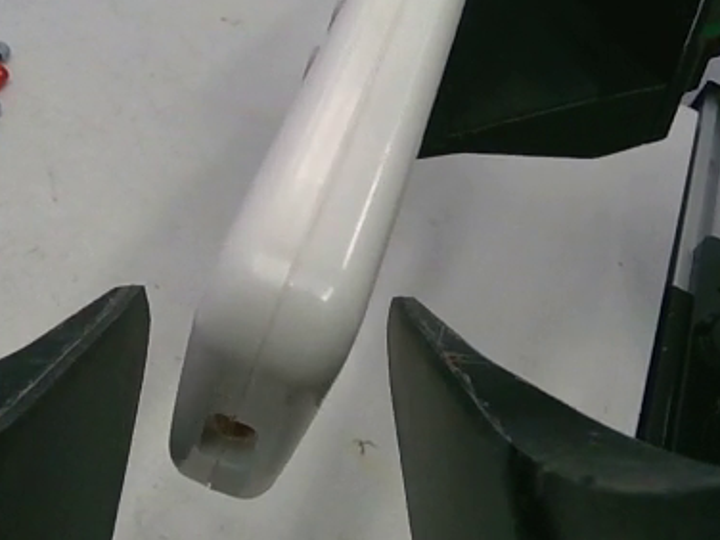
Of the remote control located at (341, 148) and the spot at (540, 48), which has the smaller depth?
=> The remote control located at (341, 148).
From where this photo was taken, how far away is the spot at (694, 205)?
=> 51.0 cm.
Give me the depth of the spot at (395, 246).
=> 39.8 cm.
Looking at this photo, is the spot at (318, 89) farther from the camera than the spot at (81, 50)? Write 1 for yes and 0 for no.
=> 0
The spot at (397, 527) — depth?
=> 29.7 cm.
I'd like the distance from the camera to the spot at (8, 493).
=> 8.1 cm.
